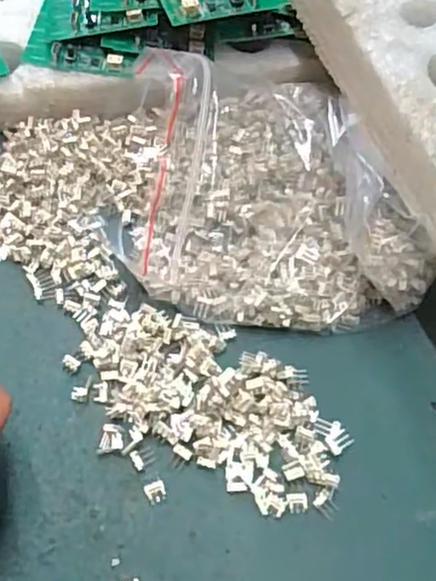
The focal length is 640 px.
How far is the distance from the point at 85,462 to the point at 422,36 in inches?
9.27

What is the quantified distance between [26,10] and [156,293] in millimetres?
189

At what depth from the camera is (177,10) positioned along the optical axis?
0.301 m

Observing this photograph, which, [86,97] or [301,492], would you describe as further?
[86,97]

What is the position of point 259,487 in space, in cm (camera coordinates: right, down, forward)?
(1.5, 7.8, 27.0)

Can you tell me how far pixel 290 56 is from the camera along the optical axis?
35.0cm

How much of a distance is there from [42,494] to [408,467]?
0.151 meters

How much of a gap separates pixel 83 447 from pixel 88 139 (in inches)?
6.24

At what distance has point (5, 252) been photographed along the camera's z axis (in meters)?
0.306

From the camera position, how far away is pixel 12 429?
0.890 feet

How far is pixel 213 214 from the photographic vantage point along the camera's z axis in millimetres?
322

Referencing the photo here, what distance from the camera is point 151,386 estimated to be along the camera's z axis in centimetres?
28.1

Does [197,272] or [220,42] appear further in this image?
[220,42]

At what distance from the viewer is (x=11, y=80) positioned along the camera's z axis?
1.060 feet

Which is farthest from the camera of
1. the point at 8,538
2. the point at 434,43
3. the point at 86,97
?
the point at 86,97

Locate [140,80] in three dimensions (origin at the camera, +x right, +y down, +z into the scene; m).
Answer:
(-0.042, -0.113, 0.329)

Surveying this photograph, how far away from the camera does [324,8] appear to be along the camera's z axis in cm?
30.0

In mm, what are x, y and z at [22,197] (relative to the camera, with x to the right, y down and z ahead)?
(-101, -48, 315)

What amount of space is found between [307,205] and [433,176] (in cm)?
7.7

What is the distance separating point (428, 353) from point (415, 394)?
0.080 ft

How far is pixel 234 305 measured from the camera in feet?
0.989

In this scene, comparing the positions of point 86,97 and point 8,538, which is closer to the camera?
point 8,538

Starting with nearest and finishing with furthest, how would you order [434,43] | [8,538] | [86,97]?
[8,538] < [434,43] < [86,97]
